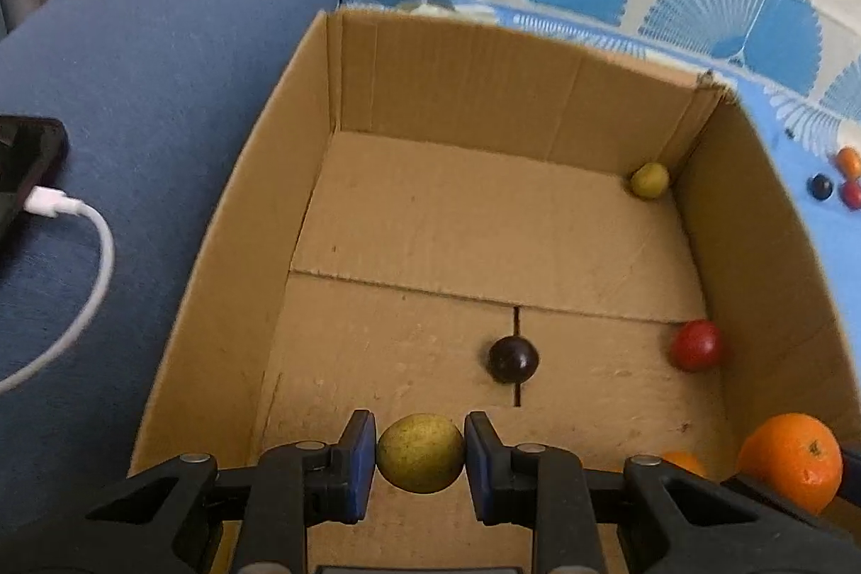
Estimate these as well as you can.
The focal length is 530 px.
Q: Which side of the dark plum-like fruit at (513, 359), left or right in the image, would need padding to protect it from a sideways knock against the red fruit at (696, 345)?
A: Right
Q: Suppose the yellow-green fruit at (421, 453) and the red fruit at (696, 345) were aligned directly in front of the lens, one behind the other. Which would be hidden, the yellow-green fruit at (421, 453) or the red fruit at (696, 345)?
A: The red fruit
Q: Looking through the camera, which side of the red fruit at (696, 345) does the yellow-green fruit at (421, 453) sit on, right or left?
A: Left
